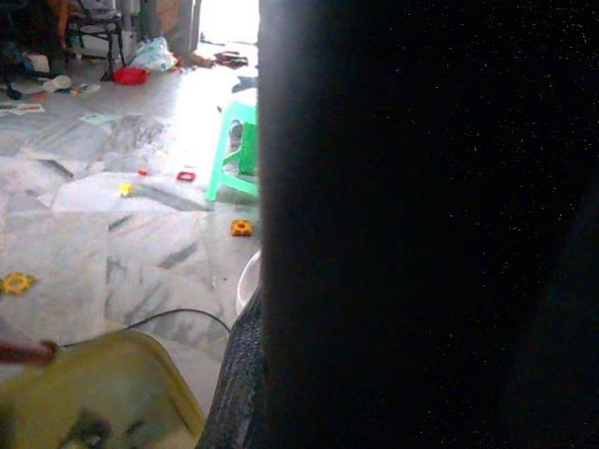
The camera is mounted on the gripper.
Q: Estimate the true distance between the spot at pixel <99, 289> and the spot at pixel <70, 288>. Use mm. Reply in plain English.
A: Straight-line distance, the spot at pixel <99, 289> to the spot at pixel <70, 288>: 72mm.
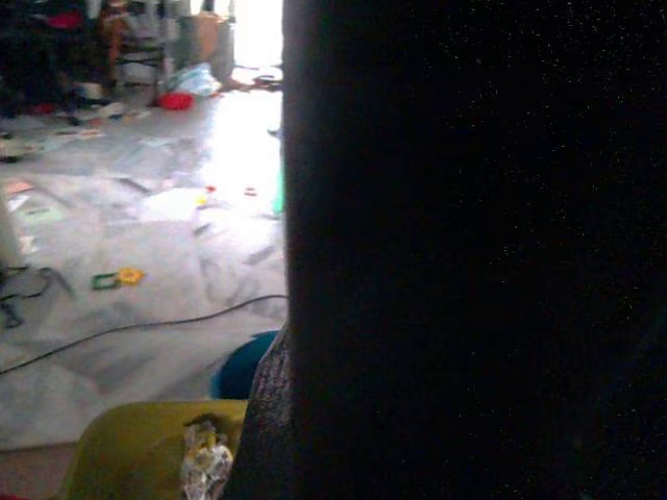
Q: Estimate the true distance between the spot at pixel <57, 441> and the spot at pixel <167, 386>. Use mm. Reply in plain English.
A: Straight-line distance, the spot at pixel <57, 441> to the spot at pixel <167, 386>: 218mm.
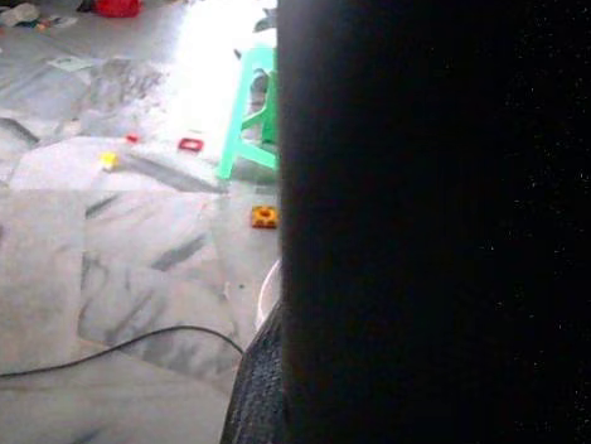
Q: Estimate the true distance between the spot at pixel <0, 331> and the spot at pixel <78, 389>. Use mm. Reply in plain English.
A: Straight-line distance, the spot at pixel <0, 331> to the spot at pixel <78, 389>: 202mm.
